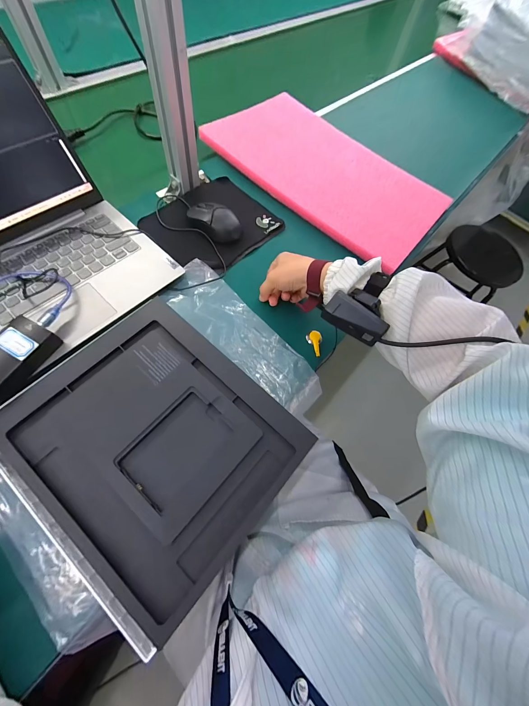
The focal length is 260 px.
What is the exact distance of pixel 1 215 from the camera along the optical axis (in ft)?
1.272

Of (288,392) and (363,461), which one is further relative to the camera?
(363,461)

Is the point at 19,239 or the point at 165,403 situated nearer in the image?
the point at 165,403

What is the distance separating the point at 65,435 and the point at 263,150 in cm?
62.4

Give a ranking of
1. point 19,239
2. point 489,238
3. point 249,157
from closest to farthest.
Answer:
point 19,239, point 249,157, point 489,238

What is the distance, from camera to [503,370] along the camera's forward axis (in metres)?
0.214

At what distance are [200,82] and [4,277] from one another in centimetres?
73.7

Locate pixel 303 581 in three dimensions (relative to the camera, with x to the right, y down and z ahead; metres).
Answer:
(0.035, 0.204, 0.235)

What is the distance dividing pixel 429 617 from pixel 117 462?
29.5 centimetres

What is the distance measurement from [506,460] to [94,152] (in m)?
0.787

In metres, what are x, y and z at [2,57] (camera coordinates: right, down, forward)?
(-0.332, -0.375, 0.333)

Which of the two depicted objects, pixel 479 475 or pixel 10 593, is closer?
pixel 479 475

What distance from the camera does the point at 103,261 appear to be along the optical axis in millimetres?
405

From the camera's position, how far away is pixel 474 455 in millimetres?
206

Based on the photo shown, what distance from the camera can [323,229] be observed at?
50.6cm

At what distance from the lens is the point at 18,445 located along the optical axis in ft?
0.956

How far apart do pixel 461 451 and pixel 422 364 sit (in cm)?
9.6

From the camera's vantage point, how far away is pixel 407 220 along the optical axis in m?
0.528

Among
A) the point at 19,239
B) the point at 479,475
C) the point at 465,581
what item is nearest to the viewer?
the point at 465,581

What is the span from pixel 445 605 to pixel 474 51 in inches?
60.83

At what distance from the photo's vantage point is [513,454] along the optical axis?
0.187 meters

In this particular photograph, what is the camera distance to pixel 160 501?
0.938 feet

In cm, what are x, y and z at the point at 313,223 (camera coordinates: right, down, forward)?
(9.5, -25.3, 51.2)
